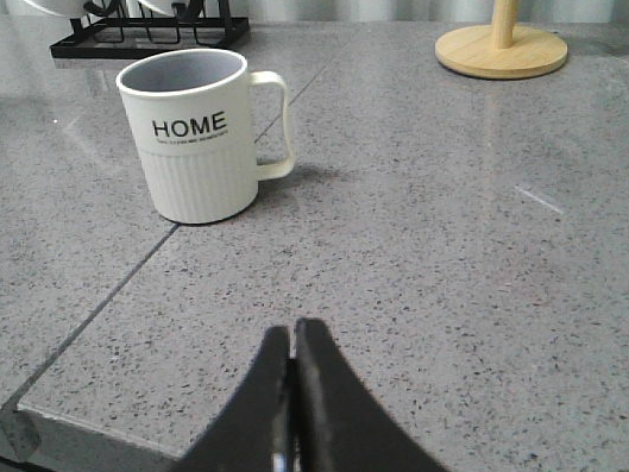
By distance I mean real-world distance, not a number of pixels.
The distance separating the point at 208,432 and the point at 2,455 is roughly 26.3cm.
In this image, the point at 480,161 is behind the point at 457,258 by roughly 9.0cm.
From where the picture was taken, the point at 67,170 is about 46.7cm away.
